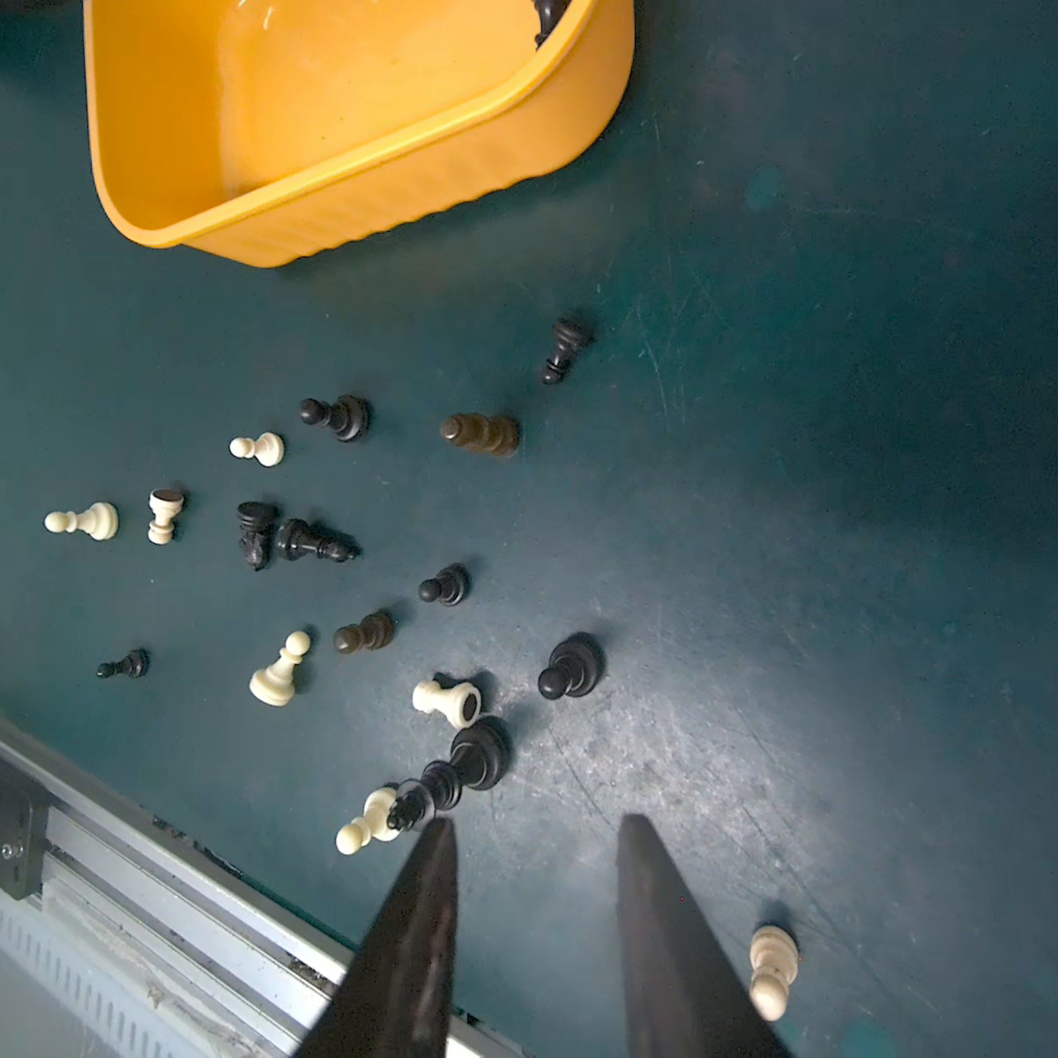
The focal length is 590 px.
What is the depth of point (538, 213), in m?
0.254
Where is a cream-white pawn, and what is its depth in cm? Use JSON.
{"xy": [274, 681], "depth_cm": 29.6}
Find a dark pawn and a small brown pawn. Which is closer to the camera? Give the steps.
Dark pawn: at (345, 416), depth ≈ 28.1 cm
Small brown pawn: at (474, 431), depth ≈ 23.3 cm
Depths: 23.3 < 28.1
Closer: small brown pawn
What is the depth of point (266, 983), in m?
0.312
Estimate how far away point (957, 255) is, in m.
0.193
